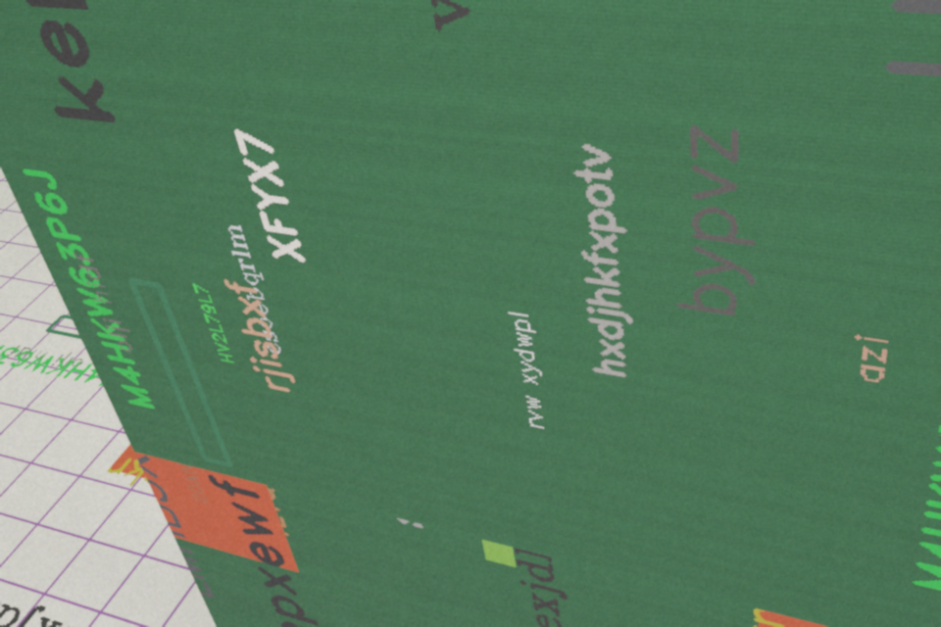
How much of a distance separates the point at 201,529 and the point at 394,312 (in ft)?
0.382

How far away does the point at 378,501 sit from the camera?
0.820ft

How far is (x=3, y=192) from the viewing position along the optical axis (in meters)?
0.602

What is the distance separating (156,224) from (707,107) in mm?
116

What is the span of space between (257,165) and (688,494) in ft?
0.325

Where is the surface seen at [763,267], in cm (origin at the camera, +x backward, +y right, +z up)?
(-16.8, 4.4, 0.7)

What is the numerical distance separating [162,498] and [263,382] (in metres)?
0.071

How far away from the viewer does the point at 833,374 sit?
0.175 m

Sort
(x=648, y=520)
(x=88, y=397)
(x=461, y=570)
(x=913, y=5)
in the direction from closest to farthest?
(x=913, y=5)
(x=648, y=520)
(x=461, y=570)
(x=88, y=397)

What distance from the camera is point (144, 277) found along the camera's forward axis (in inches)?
9.15

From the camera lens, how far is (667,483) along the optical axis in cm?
20.7

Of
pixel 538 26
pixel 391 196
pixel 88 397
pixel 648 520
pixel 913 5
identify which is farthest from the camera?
pixel 88 397

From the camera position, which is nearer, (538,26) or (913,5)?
(913,5)

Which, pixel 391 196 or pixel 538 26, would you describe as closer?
pixel 538 26

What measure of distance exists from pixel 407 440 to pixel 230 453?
5.4cm

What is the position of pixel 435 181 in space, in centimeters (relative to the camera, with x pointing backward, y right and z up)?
(-18.3, -0.6, 2.2)

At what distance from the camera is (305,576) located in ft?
0.937

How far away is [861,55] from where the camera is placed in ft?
0.464

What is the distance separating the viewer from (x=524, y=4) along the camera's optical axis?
0.156 metres

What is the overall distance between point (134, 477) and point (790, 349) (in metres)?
0.303

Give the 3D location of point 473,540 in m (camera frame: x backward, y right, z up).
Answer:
(-0.245, 0.001, -0.050)

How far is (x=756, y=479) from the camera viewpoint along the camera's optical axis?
19.7 centimetres
